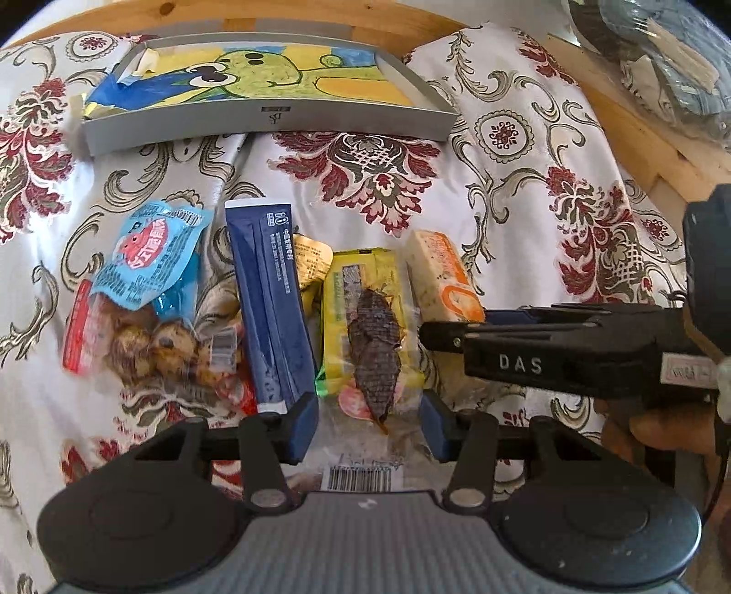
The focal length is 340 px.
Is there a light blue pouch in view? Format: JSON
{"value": true}
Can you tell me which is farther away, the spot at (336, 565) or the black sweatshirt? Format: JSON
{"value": null}
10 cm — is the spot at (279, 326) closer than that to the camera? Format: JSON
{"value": false}
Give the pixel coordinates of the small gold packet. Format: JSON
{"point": [311, 260]}
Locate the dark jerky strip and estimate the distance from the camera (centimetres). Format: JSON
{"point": [375, 347], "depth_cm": 17}
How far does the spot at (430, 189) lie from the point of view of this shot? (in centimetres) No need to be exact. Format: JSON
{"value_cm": 28}
